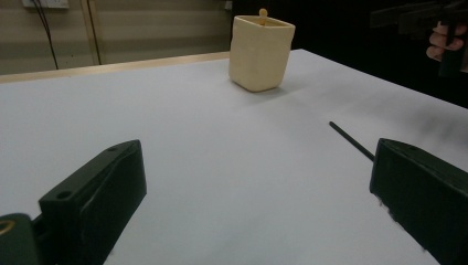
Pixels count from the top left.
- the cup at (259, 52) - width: 10.0 centimetres.
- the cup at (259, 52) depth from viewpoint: 37.2 centimetres.
